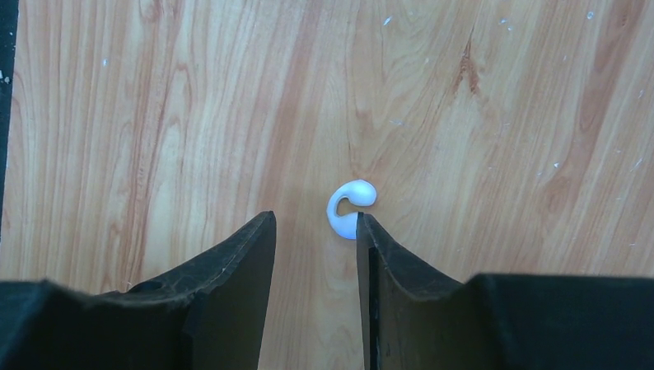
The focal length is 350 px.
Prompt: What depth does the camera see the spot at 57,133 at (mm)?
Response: 163 mm

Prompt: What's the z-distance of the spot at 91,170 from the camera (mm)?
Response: 167 mm

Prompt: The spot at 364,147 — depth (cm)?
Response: 16.8 cm

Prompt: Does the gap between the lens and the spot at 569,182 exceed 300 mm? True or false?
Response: false

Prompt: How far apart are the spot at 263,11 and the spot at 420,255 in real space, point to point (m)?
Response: 0.137 m

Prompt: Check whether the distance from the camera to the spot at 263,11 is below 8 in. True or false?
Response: true

